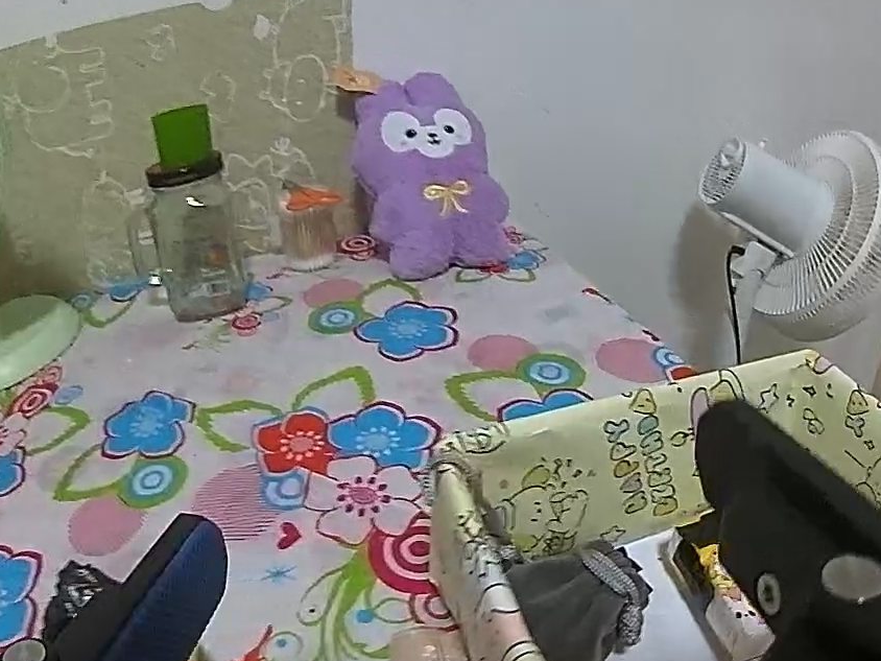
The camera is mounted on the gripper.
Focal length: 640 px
[request] Turn this photo 90° to the right: does the white fan at (833,213) end up below or above the purple plush rabbit at (421,151)?
[reply] below
[request] If a sideways scanning beam hits the purple plush rabbit at (421,151) after the white fan at (833,213), is it travelling toward the right or left?
[reply] left
